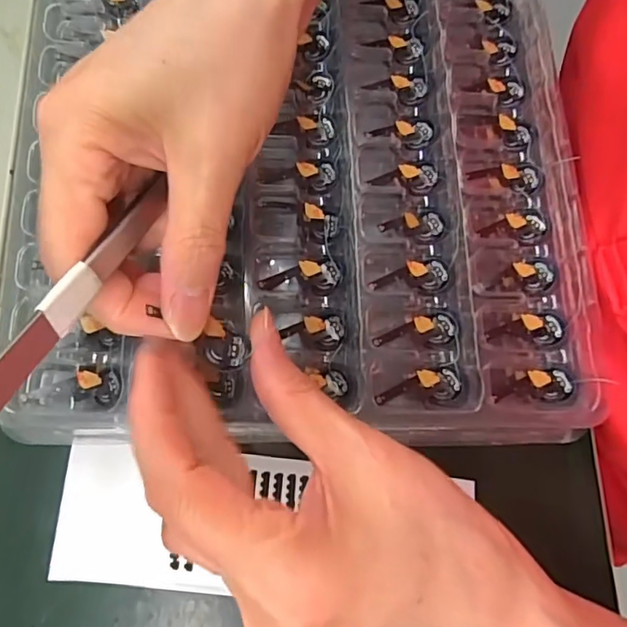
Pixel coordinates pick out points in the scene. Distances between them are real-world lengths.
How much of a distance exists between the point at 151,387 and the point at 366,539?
76mm

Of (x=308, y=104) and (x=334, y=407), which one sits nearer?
(x=334, y=407)

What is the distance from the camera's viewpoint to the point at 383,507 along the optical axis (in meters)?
0.170

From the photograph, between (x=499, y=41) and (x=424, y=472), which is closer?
(x=424, y=472)

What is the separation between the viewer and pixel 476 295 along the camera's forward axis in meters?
0.254

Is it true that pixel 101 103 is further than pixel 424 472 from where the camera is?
No

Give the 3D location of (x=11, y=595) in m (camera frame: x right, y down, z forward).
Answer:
(-0.135, 0.124, 0.241)

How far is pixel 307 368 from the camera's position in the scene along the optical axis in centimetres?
24.0

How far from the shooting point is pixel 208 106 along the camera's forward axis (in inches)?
5.71

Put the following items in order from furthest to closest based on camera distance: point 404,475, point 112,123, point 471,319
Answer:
1. point 471,319
2. point 404,475
3. point 112,123

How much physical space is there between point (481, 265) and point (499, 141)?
6.8 cm

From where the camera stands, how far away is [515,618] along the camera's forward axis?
0.187 m

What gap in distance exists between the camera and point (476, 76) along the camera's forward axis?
274 mm

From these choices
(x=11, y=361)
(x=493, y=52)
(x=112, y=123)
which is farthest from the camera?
(x=493, y=52)

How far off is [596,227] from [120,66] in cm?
22.0

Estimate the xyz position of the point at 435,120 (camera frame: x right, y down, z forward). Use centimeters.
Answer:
(6.0, -9.7, 26.6)

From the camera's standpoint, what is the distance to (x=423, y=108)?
267 millimetres

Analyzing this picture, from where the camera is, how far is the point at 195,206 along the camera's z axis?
15.4 cm

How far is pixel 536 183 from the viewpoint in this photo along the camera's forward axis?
0.888 feet

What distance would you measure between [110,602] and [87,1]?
11.35 inches

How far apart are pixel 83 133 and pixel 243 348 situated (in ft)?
0.289

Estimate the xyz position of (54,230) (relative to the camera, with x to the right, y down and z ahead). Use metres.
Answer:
(-0.075, -0.025, 0.147)

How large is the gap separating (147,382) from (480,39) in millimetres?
245
